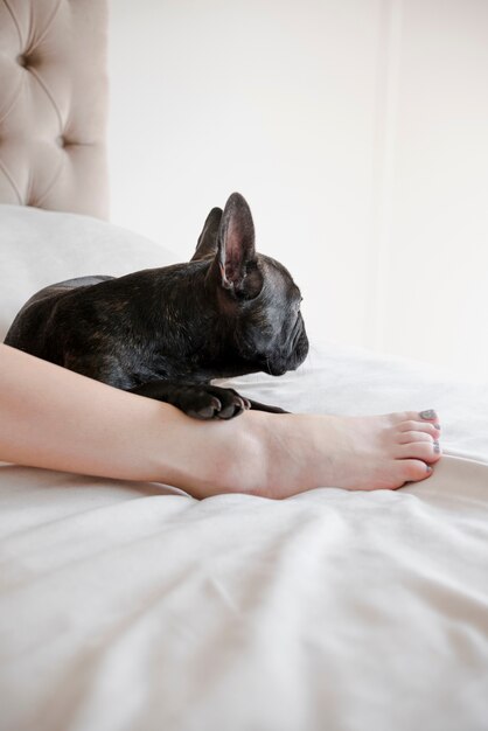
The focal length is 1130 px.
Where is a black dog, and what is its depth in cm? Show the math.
Location: (175, 321)
Opposite edges: (7, 342), (299, 305)
Span in the image = √((299 − 7)² + (342 − 305)²) = 294 px
Real span ≈ 33.0 cm
Distance = focal length × real span ÷ span in the image = 1130 × 33.0 ÷ 294 = 126.8 cm
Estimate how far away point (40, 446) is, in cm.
103.1
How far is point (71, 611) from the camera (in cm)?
82.0
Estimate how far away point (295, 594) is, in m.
0.83
